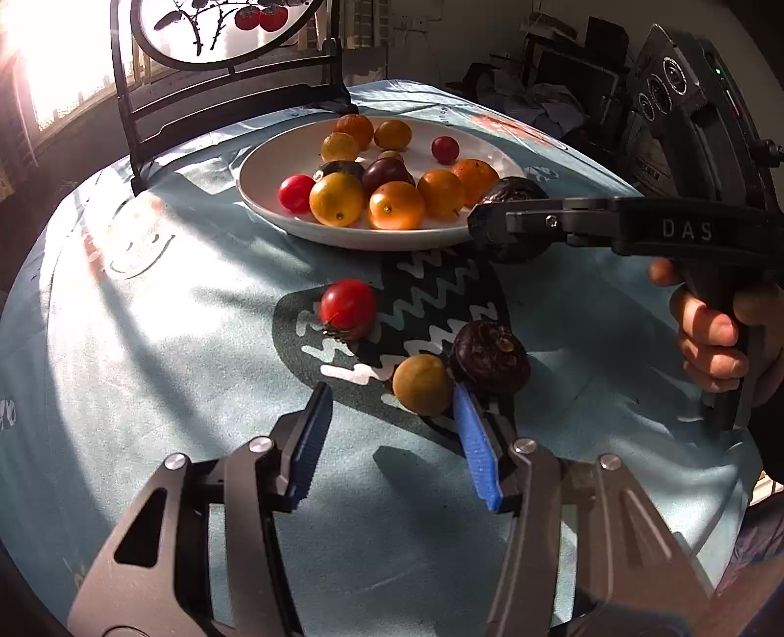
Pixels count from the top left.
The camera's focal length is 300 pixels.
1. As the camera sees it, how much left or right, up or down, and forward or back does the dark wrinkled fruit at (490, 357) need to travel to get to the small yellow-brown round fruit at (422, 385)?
left by 3.2 cm / down by 1.0 cm / back by 0.7 cm
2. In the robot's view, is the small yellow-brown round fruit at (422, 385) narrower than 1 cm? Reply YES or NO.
NO
